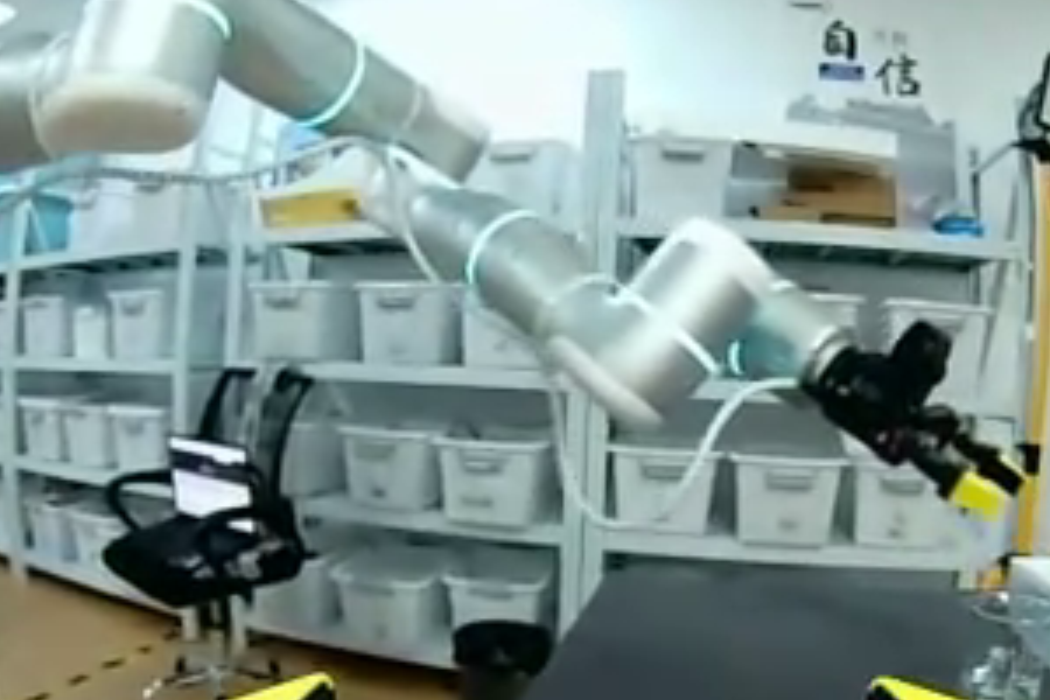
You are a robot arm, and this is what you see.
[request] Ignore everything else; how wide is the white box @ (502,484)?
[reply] 1.0 feet
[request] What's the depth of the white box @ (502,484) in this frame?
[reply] 6.4 feet
